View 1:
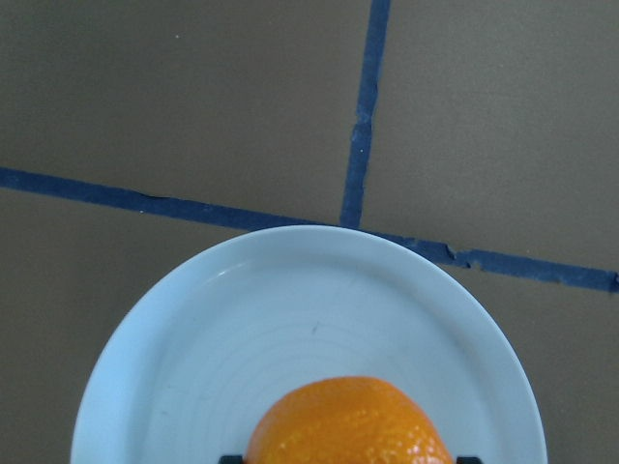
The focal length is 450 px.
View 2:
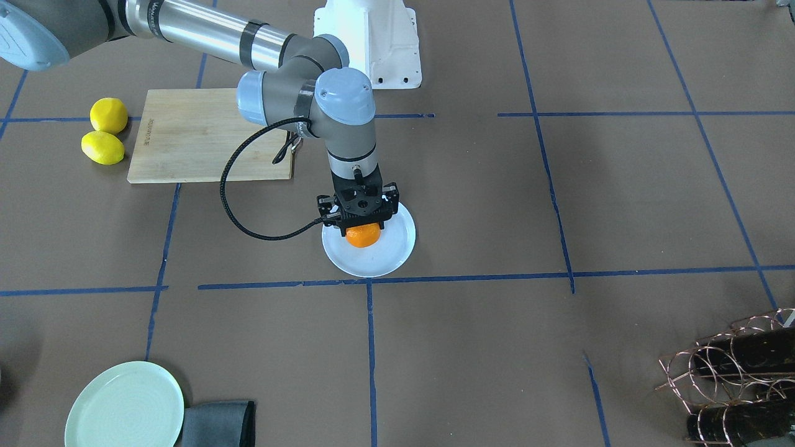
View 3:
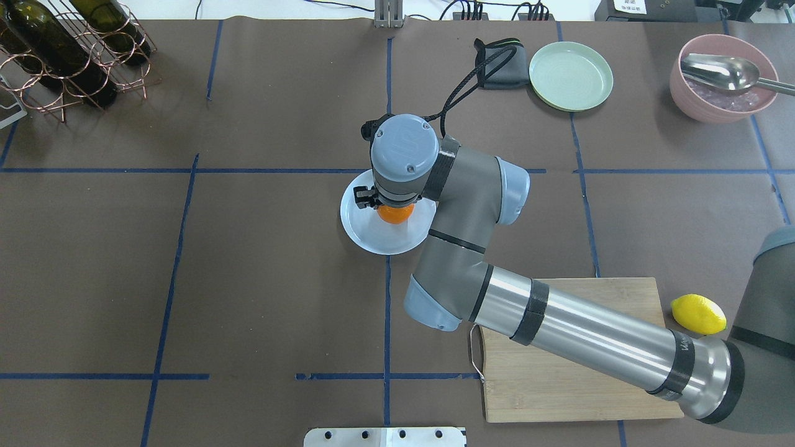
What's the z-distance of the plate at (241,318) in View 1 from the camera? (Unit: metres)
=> The camera is 0.213 m from the plate at (241,318) in View 1.
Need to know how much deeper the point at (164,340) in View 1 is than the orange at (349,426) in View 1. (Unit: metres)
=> The point at (164,340) in View 1 sits 0.069 m further back.
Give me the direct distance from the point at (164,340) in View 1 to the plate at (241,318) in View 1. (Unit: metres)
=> Straight line: 0.036 m.
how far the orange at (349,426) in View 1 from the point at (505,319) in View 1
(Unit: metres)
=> roughly 0.114 m
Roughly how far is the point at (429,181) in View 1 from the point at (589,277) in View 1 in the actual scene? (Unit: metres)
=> Around 0.091 m.
